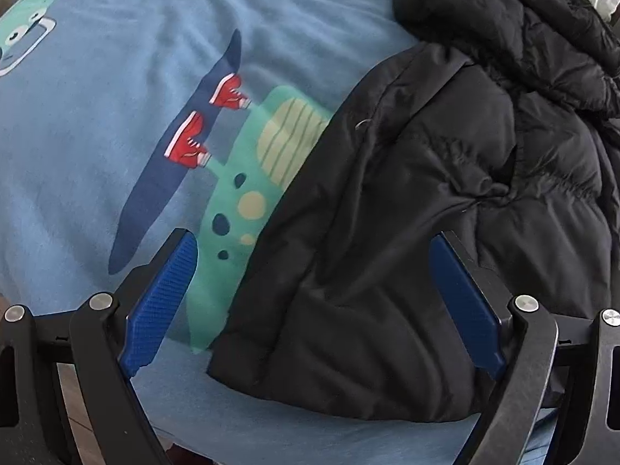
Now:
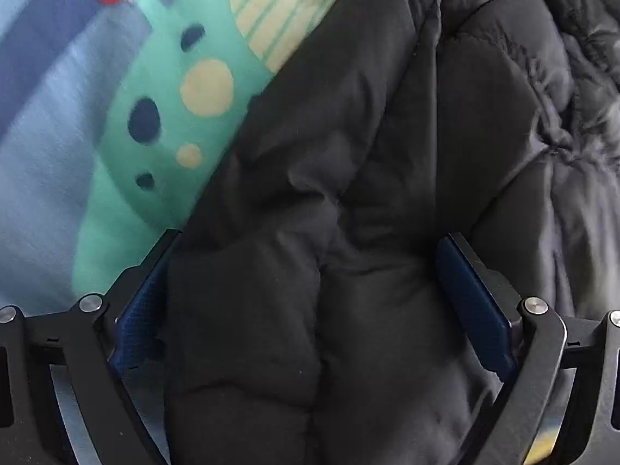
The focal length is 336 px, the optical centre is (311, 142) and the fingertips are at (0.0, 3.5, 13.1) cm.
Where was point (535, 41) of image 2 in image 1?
[459, 125]
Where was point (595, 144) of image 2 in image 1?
[541, 183]
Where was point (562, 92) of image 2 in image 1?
[498, 153]
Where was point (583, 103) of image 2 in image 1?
[526, 153]
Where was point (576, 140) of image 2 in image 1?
[513, 186]
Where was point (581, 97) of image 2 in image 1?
[524, 148]
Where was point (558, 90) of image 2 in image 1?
[492, 152]
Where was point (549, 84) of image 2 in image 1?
[479, 152]
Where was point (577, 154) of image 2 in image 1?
[514, 196]
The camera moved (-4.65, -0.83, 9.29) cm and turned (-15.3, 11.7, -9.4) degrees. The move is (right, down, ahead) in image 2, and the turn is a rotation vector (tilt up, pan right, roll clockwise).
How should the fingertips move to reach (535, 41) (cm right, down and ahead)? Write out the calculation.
In image 1: (459, 125)
Lens distortion: too large to triangulate
Depth ≈ 13.9 cm
Right of the camera ≈ 11.6 cm
Down from the camera ≈ -5.2 cm
From the fingertips = (right, down, depth) − fingertips = (11.6, -5.2, 13.9) − (0.0, 3.5, 13.1) = (11.6, -8.7, 0.8) cm
Between the fingers? no
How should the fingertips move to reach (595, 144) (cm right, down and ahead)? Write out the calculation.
In image 1: (541, 183)
Lens distortion: too large to triangulate
Depth ≈ 14.6 cm
Right of the camera ≈ 16.9 cm
Down from the camera ≈ 0.2 cm
From the fingertips = (right, down, depth) − fingertips = (16.9, 0.2, 14.6) − (0.0, 3.5, 13.1) = (16.9, -3.3, 1.5) cm
Between the fingers? no
